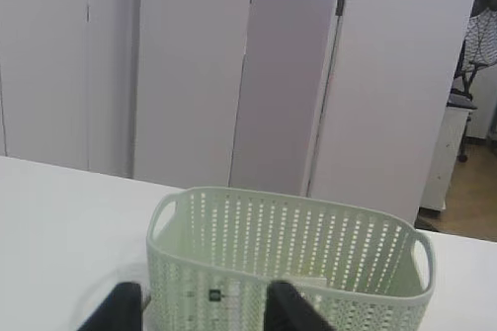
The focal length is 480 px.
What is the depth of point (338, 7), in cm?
143.9
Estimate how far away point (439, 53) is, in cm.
146.6
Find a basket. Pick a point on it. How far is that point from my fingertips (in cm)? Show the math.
Where the fingertips would meet: pixel (204, 316), depth ~ 12.0 cm
Basket: pixel (288, 273), depth ~ 48.0 cm
Ahead = object depth - fingertip depth = 48.0 - 12.0 = 36.0 cm
Right of the fingertips ~ 9.0 cm
Down from the fingertips ~ 5.2 cm
Total distance = sqrt(ahead**2 + right**2 + down**2) = sqrt(36.0**2 + 9.0**2 + 5.2**2) = 37.5 cm
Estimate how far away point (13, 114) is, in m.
1.13
